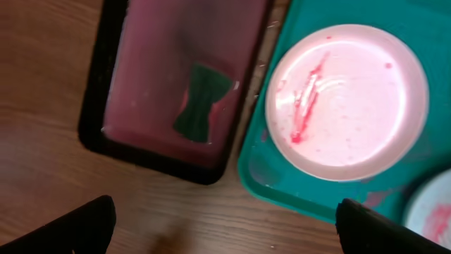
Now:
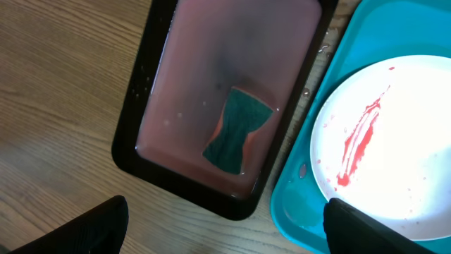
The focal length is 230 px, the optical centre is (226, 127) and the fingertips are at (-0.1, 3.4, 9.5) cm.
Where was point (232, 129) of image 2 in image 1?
[197, 101]
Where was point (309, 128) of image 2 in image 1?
[265, 94]
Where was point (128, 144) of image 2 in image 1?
[95, 127]
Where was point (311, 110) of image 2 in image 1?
[266, 78]
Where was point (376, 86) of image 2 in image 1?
[317, 53]
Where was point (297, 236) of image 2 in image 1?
[264, 194]
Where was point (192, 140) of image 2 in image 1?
[160, 117]
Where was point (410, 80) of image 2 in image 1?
[343, 46]
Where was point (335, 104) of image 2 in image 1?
[286, 71]
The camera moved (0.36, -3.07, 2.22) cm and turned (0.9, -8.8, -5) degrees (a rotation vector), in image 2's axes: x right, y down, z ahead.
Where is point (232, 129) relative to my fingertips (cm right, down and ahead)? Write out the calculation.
In image 1: (197, 101)
Lens distortion: small
With the camera's turn undone = (197, 101) rotated by (-0.9, 8.8, 5) degrees = (235, 104)
Shift in y = 104 - 129 = -25 px
Pixels from centre = 104 - 127 = -23 px
Depth = (focal length × move down - pixels from centre × move ahead) / shift = (230 × (-3.07) - (-23) × 2.22) / (-25) = (-706.1 - (-51.06)) / (-25) = -655.04 / (-25) = 26.2 cm
Right of the camera = (x - centre x) × depth / focal length = (232 - 226) × 26.2 / 230 = 0.7 cm
Down from the camera = (y - centre y) × depth / focal length = (129 - 127) × 26.2 / 230 = 0.2 cm
From the fingertips = (right, down, depth) - fingertips = (0.7, 0.2, 26.2) - (-0.1, 3.4, 9.5) = (0.8, -3.2, 16.7) cm
Between the fingers? no
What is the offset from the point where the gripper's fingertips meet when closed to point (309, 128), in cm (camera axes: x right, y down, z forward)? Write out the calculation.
In image 1: (265, 94)
Lens distortion: small
With the camera's turn undone = (265, 94) rotated by (-0.9, 8.8, 5) degrees = (305, 102)
Shift in y = 102 - 128 = -26 px
Pixels from centre = 102 - 127 = -25 px
Depth = (focal length × move down - pixels from centre × move ahead) / shift = (230 × (-3.07) - (-25) × 2.22) / (-26) = (-706.1 - (-55.5)) / (-26) = -650.6 / (-26) = 25.0 cm
Right of the camera = (x - centre x) × depth / focal length = (309 - 226) × 25.0 / 230 = 9.0 cm
Down from the camera = (y - centre y) × depth / focal length = (128 - 127) × 25.0 / 230 = 0.1 cm
From the fingertips = (right, down, depth) - fingertips = (9.0, 0.1, 25.0) - (-0.1, 3.4, 9.5) = (9.1, -3.3, 15.5) cm
Between the fingers? no
